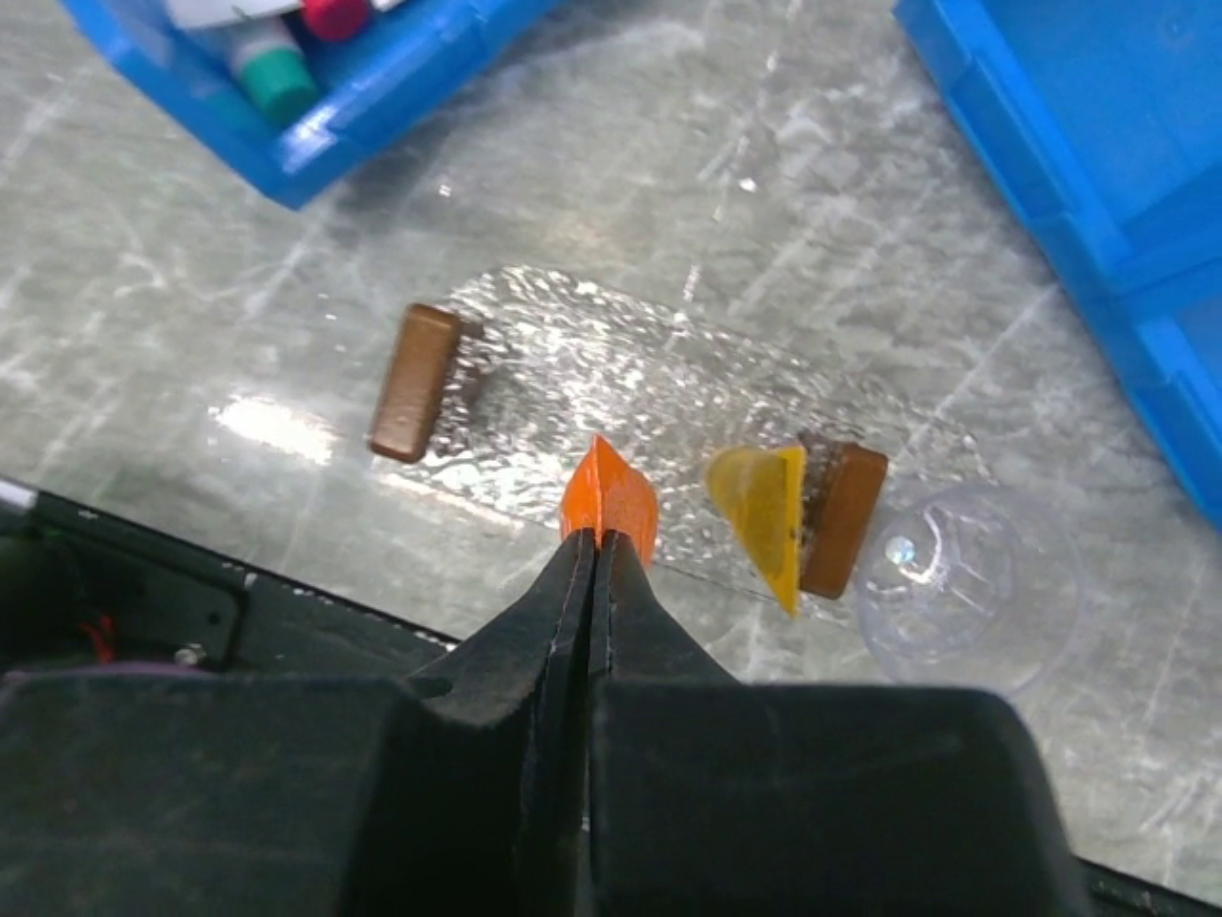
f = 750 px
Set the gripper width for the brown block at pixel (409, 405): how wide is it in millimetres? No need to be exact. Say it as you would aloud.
Twenty-one millimetres.
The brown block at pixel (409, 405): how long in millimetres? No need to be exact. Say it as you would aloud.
Fifty-eight millimetres.
